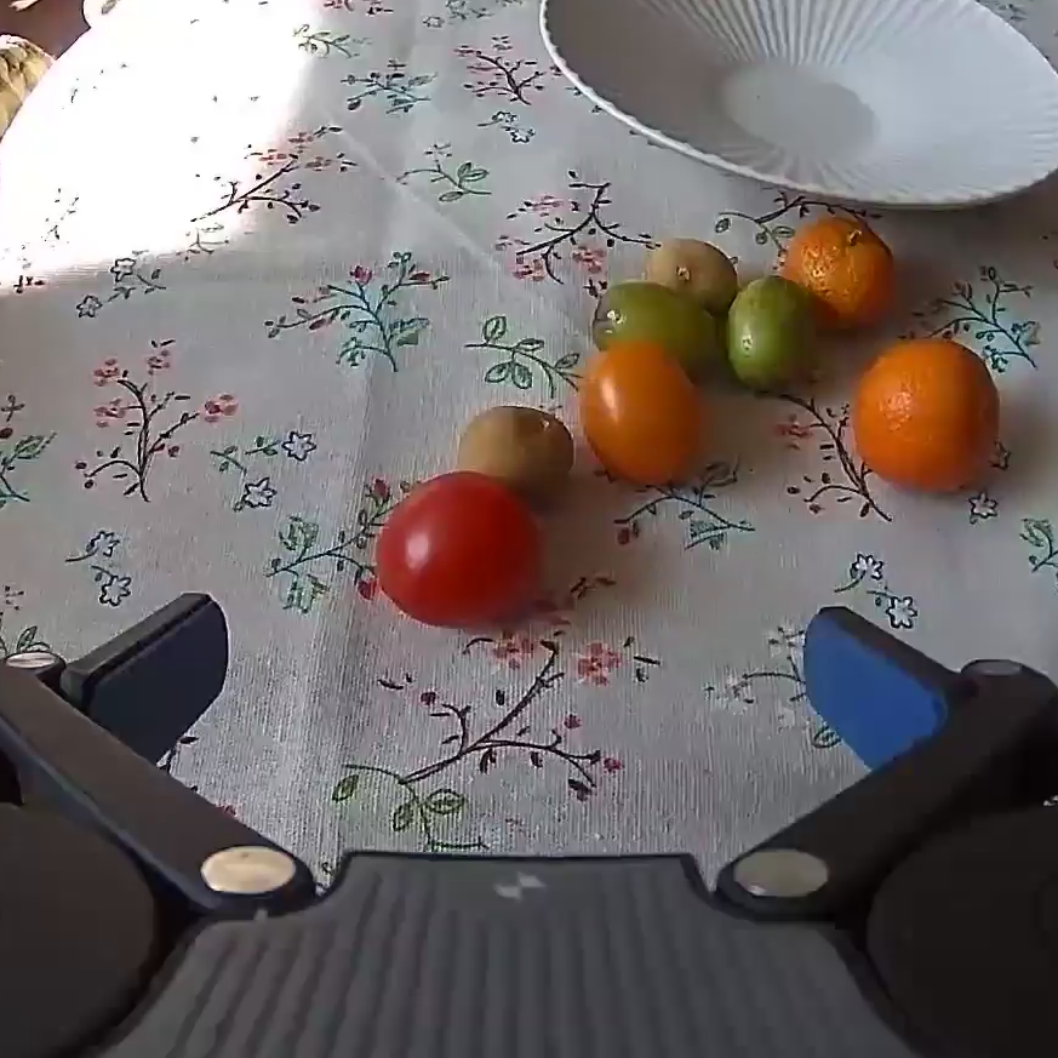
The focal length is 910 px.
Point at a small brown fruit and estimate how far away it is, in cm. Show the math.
Location: (518, 446)
Endpoints: (468, 425), (571, 470)
Size in pixels = √((571 - 468)² + (470 - 425)²) = 112 px
True size ≈ 2.8 cm
Distance from the camera = focal length × true size / size in pixels = 910 × 2.8 / 112 = 22.8 cm
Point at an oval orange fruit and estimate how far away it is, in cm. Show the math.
Location: (639, 413)
Endpoints: (641, 338), (641, 485)
Size in pixels = 485 - 338 = 147 px
True size ≈ 3.8 cm
Distance from the camera = focal length × true size / size in pixels = 910 × 3.8 / 147 = 23.5 cm
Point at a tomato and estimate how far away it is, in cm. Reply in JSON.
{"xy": [458, 548], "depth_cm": 19.6}
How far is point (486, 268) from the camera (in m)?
0.287
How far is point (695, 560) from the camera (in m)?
0.221
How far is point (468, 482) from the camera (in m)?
0.206
